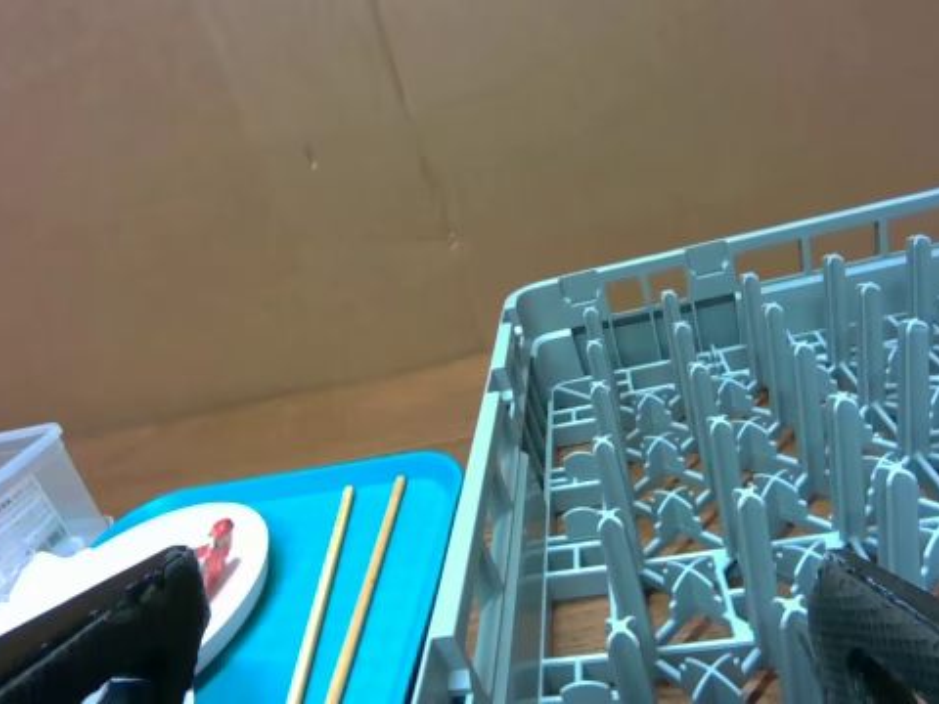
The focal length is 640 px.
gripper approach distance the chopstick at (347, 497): 12 inches.
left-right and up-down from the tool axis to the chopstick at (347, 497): 5 inches to the left / 9 inches down.
